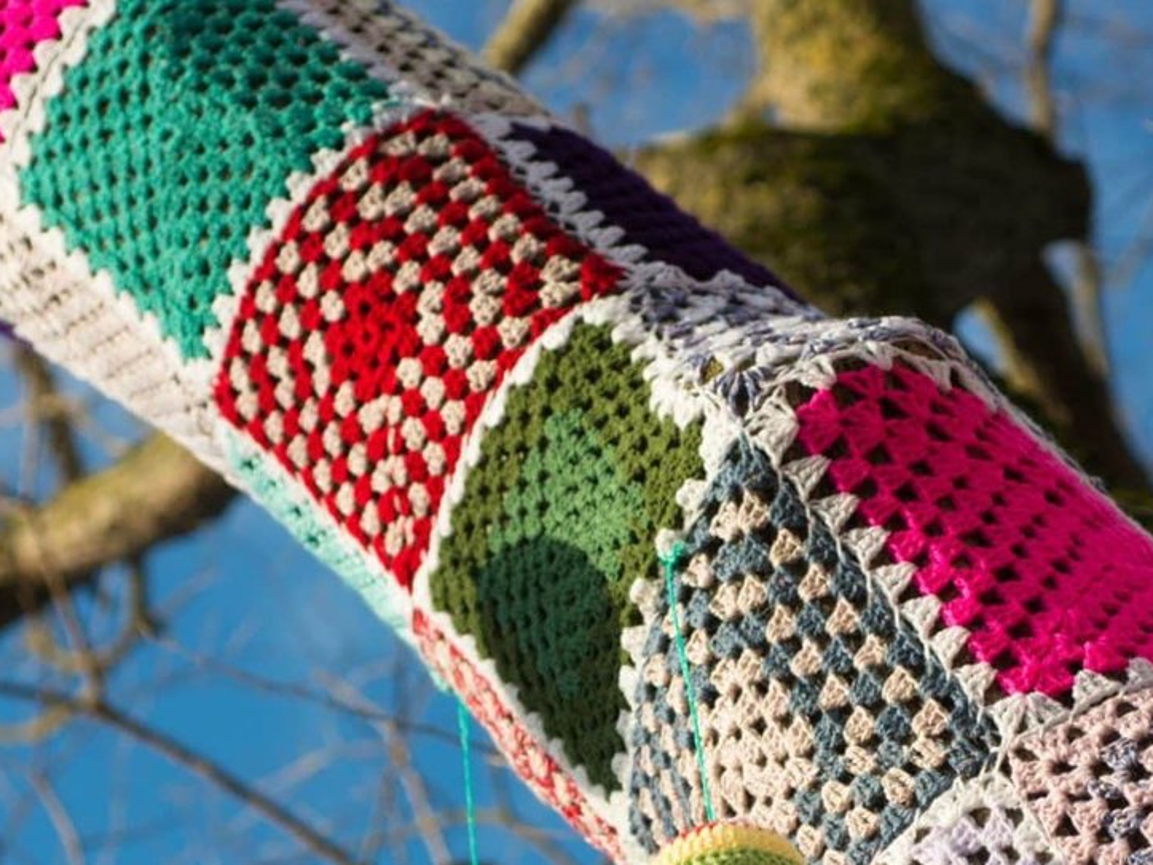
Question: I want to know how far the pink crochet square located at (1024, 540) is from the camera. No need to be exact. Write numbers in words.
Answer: one hundred forty-one centimetres

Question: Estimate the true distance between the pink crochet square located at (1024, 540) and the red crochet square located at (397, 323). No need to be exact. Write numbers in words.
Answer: twenty-three centimetres

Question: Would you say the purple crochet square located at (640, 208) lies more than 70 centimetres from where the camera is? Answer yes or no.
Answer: yes

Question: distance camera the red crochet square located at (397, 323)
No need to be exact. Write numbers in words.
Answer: one hundred forty-eight centimetres

